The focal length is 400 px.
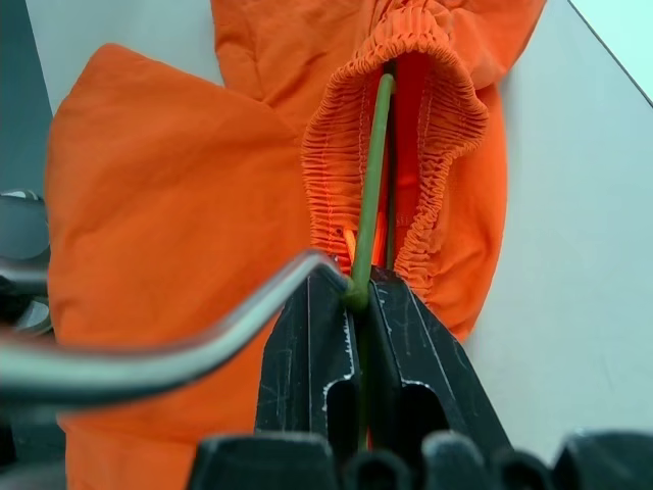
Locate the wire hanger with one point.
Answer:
(371, 174)

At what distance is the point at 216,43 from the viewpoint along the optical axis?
0.281m

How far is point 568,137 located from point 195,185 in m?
0.246

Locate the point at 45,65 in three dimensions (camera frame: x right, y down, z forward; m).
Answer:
(-0.196, -0.127, 0.283)

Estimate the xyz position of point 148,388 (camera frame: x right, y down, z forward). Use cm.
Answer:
(-3.0, 2.5, 7.0)

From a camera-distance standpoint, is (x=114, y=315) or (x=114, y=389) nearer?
(x=114, y=389)

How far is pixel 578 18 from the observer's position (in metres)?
0.280

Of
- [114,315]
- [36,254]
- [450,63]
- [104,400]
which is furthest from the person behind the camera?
[36,254]

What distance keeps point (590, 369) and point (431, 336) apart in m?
0.220

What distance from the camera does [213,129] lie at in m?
0.253

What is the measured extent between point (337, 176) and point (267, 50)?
18.4cm

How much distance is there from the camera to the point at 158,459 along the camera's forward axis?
0.203 metres

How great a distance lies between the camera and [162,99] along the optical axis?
25.8 centimetres

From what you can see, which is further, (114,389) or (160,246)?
(160,246)

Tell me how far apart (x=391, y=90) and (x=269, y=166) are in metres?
0.153

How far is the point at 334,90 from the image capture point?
0.393ft

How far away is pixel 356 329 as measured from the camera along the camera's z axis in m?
0.079

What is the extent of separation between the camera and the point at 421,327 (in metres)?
0.070
